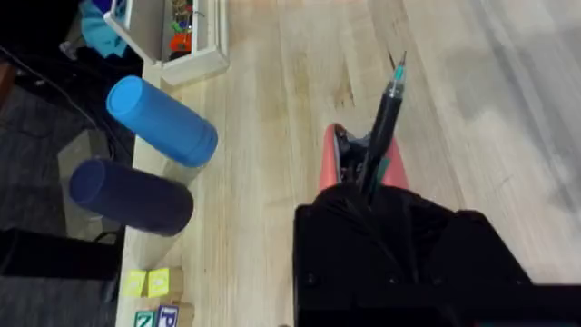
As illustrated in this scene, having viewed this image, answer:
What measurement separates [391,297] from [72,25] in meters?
2.257

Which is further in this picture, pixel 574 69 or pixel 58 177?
pixel 58 177

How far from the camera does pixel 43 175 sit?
1.925m

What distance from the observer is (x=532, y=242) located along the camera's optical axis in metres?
0.314

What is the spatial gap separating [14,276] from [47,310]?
2.305 feet

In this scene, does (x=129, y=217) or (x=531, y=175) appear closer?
(x=531, y=175)

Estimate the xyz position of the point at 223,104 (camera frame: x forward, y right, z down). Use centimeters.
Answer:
(51.1, -9.9, -9.6)

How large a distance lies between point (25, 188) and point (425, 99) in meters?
2.300

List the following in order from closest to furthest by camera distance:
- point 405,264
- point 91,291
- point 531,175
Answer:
point 405,264
point 531,175
point 91,291

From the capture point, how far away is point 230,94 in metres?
0.514

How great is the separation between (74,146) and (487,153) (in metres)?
1.978

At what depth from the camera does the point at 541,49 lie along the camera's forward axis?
0.374m

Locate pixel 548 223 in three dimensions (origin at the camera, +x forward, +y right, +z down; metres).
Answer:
(0.315, 0.249, 0.054)

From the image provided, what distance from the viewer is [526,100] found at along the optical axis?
0.360 metres

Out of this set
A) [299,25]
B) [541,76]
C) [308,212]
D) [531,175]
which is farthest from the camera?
[299,25]

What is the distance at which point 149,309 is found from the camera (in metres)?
0.429

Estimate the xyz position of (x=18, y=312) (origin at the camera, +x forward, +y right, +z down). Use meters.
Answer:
(1.665, -1.356, 0.730)

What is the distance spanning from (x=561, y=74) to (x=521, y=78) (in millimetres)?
36

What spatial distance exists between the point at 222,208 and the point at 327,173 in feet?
0.618

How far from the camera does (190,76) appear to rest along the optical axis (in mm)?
544

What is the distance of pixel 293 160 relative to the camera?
0.434 meters

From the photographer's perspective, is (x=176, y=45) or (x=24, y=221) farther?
(x=24, y=221)

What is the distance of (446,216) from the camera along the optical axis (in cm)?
15.9
